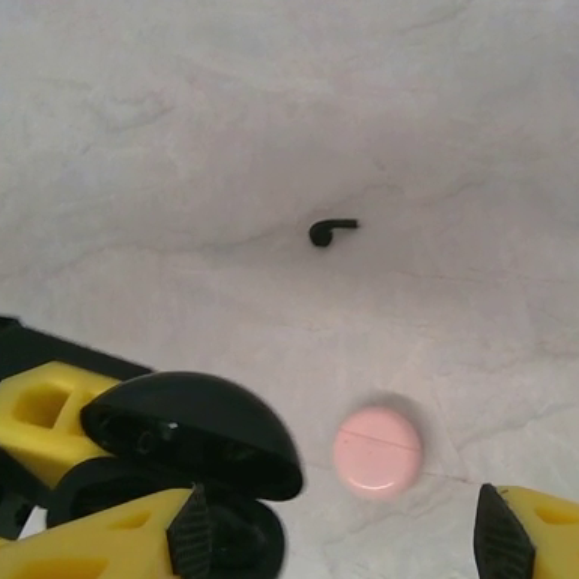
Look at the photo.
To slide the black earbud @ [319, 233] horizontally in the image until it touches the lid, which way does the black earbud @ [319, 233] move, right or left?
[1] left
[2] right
1
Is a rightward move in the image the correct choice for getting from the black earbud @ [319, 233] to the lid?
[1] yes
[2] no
2
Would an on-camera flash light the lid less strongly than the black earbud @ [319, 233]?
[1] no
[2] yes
1
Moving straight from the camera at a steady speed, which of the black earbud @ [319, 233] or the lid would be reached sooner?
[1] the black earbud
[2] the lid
2
